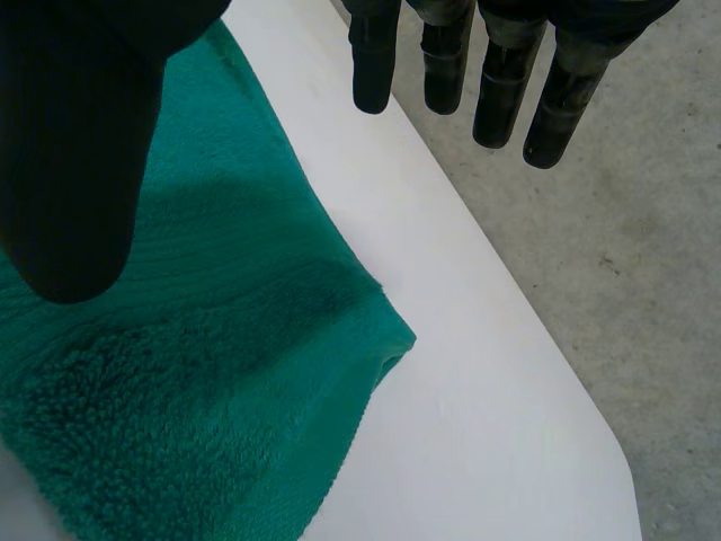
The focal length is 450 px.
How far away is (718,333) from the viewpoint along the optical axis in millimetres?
507

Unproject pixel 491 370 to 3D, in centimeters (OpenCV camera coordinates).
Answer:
(11.3, 8.6, 36.9)

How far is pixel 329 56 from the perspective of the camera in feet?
1.603

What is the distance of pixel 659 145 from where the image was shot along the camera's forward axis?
495 mm

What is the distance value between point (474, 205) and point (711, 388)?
0.355 m

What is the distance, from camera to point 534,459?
0.342 metres

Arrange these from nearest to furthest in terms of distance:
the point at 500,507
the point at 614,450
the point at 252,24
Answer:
the point at 500,507, the point at 252,24, the point at 614,450

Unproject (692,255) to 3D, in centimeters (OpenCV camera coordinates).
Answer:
(38.4, -1.3, 50.3)

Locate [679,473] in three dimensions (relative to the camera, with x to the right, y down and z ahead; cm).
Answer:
(41.0, 26.2, 55.7)

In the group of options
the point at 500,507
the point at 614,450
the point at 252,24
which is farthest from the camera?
the point at 614,450

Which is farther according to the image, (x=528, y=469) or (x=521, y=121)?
(x=521, y=121)

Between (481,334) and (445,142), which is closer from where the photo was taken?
(481,334)

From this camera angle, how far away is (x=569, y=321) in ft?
1.901

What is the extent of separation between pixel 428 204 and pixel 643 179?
260 mm

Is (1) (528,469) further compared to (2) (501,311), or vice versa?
(2) (501,311)

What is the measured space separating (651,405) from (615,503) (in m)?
0.172

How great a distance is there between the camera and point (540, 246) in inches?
22.66

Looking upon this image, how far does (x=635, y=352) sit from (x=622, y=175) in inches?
8.67

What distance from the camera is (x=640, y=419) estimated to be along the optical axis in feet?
1.852

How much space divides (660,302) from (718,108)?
22.0 cm

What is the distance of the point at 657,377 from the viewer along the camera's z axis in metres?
0.545

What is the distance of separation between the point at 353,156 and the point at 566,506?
0.331 m

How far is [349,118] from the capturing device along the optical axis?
42.9 centimetres
